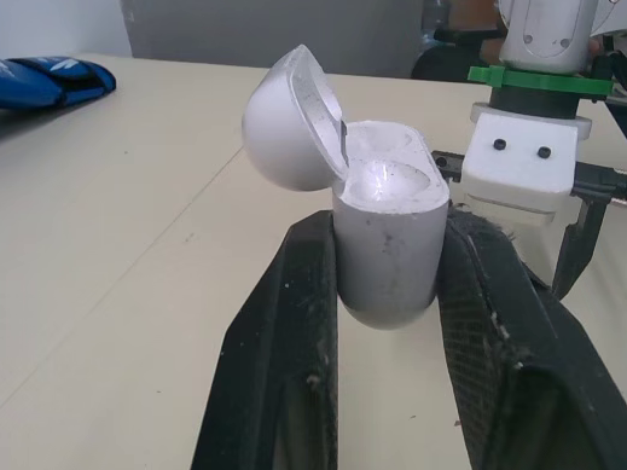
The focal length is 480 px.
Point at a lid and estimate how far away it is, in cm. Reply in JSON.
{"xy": [294, 132], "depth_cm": 8.0}
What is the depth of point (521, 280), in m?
0.068
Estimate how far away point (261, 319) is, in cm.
6.5
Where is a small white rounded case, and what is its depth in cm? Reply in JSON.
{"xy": [390, 190], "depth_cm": 8.1}
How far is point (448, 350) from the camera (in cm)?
7.9
